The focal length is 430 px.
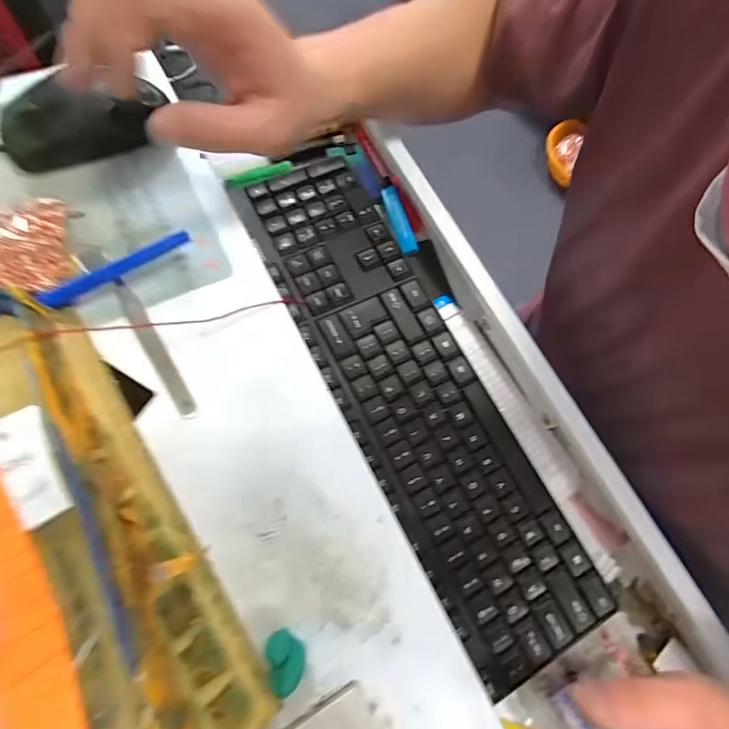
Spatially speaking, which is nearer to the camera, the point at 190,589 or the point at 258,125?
the point at 190,589

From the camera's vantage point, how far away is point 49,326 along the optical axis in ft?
0.670

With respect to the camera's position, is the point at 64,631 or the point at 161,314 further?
the point at 161,314

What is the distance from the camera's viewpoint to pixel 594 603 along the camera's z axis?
0.293 metres

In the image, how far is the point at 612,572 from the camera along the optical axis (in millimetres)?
317

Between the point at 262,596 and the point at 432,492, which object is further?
the point at 432,492

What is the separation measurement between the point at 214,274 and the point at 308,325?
8.0 cm

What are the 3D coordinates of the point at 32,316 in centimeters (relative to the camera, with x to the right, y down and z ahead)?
(-15.8, -2.3, 20.4)

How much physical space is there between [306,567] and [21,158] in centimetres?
32.4

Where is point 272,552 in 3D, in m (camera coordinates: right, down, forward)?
(-0.051, 0.105, 0.238)

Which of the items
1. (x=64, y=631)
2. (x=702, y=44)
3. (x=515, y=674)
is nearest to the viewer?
(x=64, y=631)

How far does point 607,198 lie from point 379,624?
0.966 feet

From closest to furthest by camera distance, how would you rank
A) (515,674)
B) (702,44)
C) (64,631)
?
(64,631), (702,44), (515,674)

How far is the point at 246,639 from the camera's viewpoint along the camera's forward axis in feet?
0.715

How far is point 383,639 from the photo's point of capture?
231 millimetres

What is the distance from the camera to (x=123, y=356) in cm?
26.2

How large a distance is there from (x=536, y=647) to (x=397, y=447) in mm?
156

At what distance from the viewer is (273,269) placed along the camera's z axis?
34.6 centimetres

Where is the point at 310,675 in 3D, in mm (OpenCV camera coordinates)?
(-28, 158, 218)

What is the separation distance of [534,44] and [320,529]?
1.175 ft

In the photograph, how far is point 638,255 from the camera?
0.267 m

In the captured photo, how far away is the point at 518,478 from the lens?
12.46 inches

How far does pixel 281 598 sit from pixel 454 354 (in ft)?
0.685
